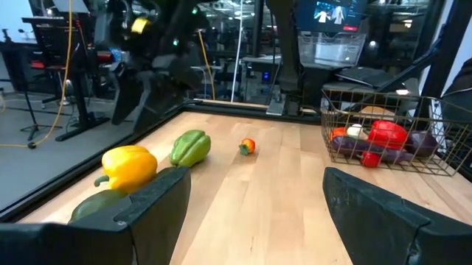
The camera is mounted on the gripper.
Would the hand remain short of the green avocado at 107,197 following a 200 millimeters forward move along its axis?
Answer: No
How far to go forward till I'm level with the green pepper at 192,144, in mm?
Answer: About 335 millimeters
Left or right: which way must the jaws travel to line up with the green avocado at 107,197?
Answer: Left
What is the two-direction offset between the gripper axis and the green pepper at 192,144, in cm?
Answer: 10.0 centimeters left; 12.1 centimeters down
